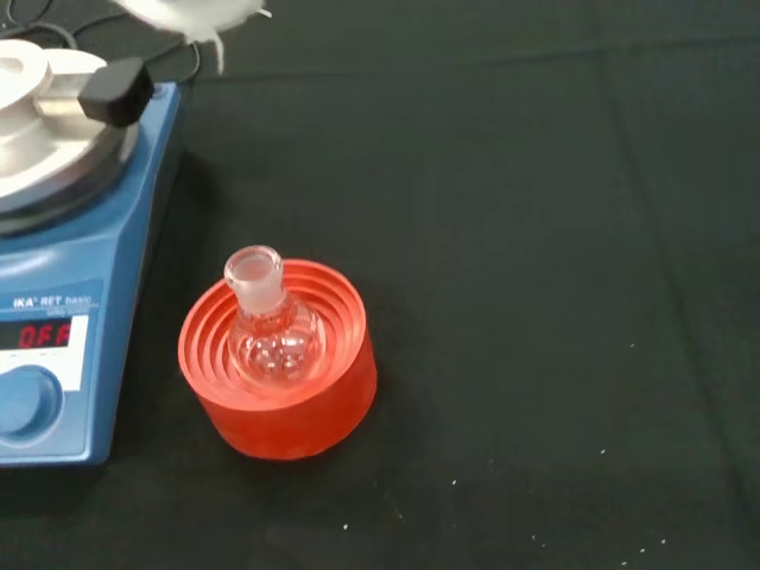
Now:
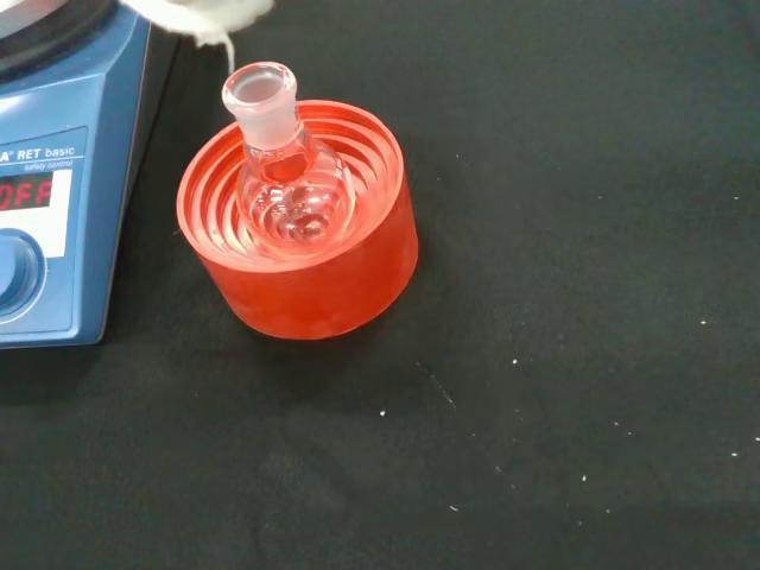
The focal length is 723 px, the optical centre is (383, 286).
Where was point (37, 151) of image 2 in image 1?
[58, 298]
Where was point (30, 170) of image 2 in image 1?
[52, 315]
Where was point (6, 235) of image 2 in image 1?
[30, 371]
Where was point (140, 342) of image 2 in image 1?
[140, 461]
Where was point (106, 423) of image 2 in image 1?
[110, 534]
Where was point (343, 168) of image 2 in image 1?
[317, 320]
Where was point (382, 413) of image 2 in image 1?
[345, 527]
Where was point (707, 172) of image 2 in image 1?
[608, 322]
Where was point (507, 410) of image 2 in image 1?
[447, 524]
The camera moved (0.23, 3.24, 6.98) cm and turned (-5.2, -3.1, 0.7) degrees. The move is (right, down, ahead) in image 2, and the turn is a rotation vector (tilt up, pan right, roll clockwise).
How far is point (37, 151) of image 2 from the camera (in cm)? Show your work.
In image 1: (58, 298)
Lens distortion: small
With the camera's turn undone = (58, 298) rotated by (5.2, 3.1, -0.7) degrees = (103, 236)
Disparity in y = 236 - 151 = 85 px
Pixels from centre = 236 - 286 = -50 px
Depth = (focal length * move down - pixels from centre * move ahead) / disparity = (723 * 3.24 - (-50) * 6.98) / 85 = (2342.52 - (-349)) / 85 = 2691.52 / 85 = 31.7 cm
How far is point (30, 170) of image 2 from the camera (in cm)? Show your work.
In image 1: (52, 315)
Lens distortion: small
With the camera's turn undone = (52, 315) rotated by (5.2, 3.1, -0.7) degrees = (98, 253)
Disparity in y = 253 - 170 = 83 px
Pixels from centre = 253 - 286 = -33 px
Depth = (focal length * move down - pixels from centre * move ahead) / disparity = (723 * 3.24 - (-33) * 6.98) / 83 = (2342.52 - (-230.34)) / 83 = 2572.86 / 83 = 31.0 cm
